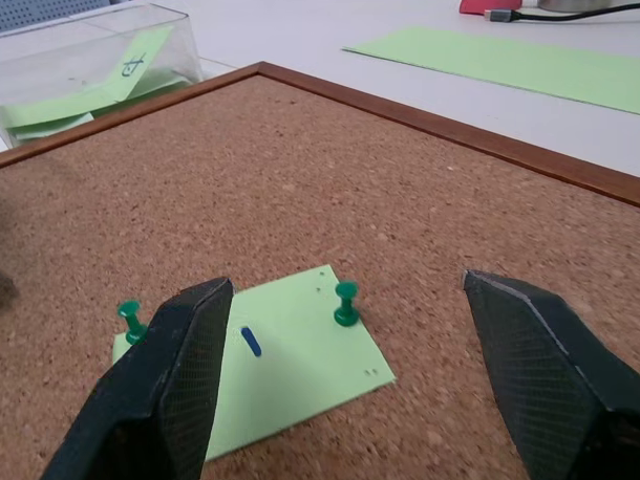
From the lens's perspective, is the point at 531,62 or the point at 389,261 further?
the point at 531,62

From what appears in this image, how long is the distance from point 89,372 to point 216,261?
0.181 feet

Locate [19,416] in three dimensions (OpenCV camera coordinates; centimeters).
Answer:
(-8.4, 4.9, 11.1)

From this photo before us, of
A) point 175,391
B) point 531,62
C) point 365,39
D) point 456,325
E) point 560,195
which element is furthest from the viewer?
point 365,39

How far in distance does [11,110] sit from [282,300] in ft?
0.843

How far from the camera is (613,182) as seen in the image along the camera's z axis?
17.0 cm

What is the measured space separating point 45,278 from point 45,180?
0.086 m

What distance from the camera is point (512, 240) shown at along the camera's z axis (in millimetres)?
151

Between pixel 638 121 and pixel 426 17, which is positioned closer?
pixel 638 121

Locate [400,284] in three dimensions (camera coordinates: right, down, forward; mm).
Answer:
(27, 15, 138)

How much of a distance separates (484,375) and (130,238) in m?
0.140

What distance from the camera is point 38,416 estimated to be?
4.36 inches

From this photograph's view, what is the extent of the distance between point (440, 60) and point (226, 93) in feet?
0.589

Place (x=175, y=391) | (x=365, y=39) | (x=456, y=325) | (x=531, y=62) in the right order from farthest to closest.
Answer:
(x=365, y=39), (x=531, y=62), (x=456, y=325), (x=175, y=391)

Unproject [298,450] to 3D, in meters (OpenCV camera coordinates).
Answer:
(-0.005, 0.051, 0.100)

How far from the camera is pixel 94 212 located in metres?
0.187

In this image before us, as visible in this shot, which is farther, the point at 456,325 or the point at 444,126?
the point at 444,126

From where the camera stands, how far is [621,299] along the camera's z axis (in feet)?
0.418

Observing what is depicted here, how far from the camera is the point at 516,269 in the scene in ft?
0.458

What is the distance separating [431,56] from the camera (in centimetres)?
35.3

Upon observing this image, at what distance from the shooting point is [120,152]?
232mm

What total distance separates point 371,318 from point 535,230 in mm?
74

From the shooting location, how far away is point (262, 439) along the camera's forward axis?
10.2 cm
